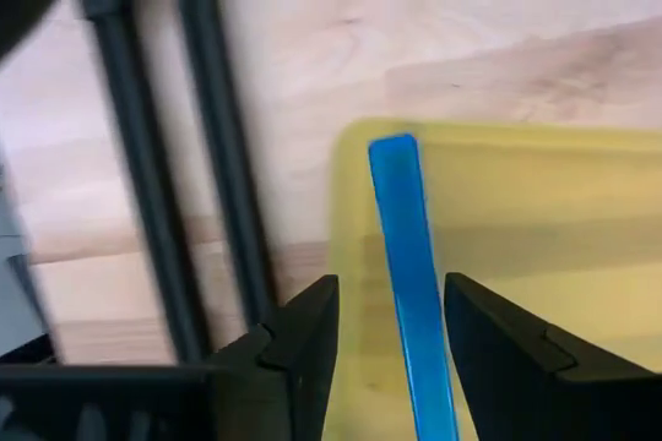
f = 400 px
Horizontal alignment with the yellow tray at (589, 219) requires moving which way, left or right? Right
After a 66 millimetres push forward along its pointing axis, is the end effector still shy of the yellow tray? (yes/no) Yes
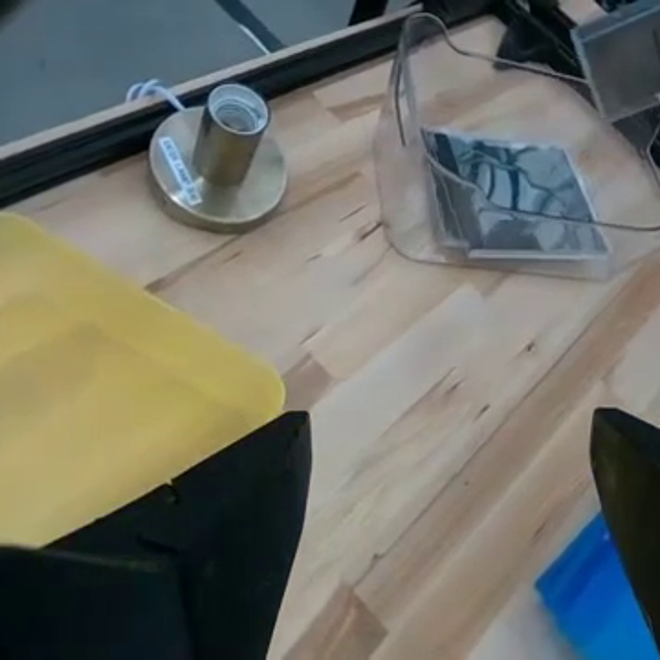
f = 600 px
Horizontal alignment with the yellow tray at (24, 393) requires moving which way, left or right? Left
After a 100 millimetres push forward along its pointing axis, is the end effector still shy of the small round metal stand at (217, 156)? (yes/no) Yes
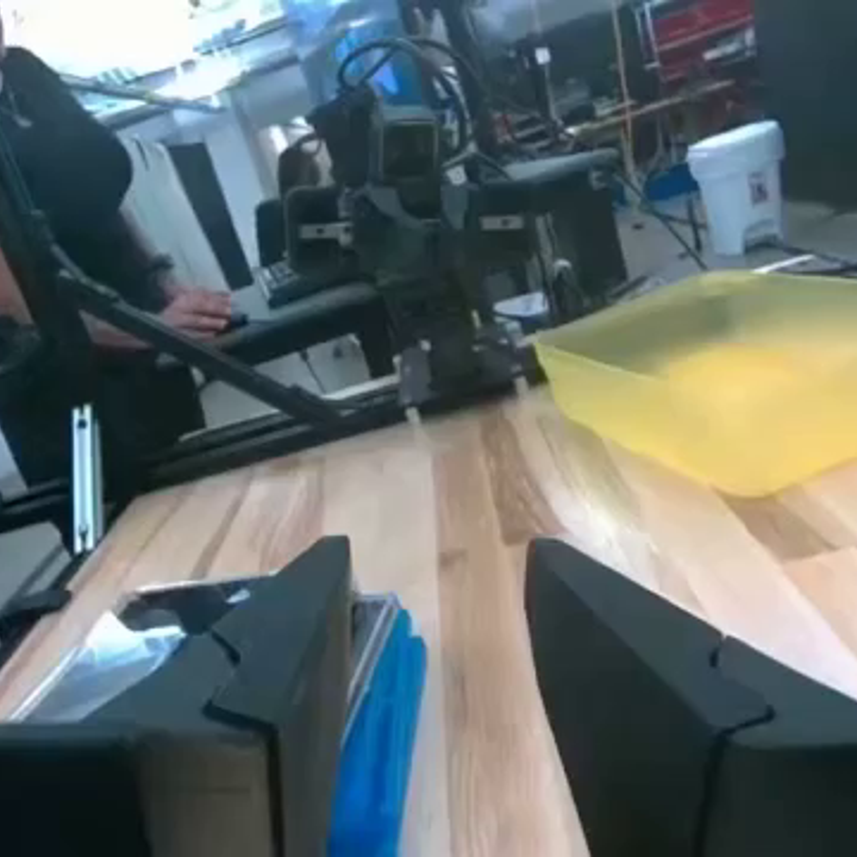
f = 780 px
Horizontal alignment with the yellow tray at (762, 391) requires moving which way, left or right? Right
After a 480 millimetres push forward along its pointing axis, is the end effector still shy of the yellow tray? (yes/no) No
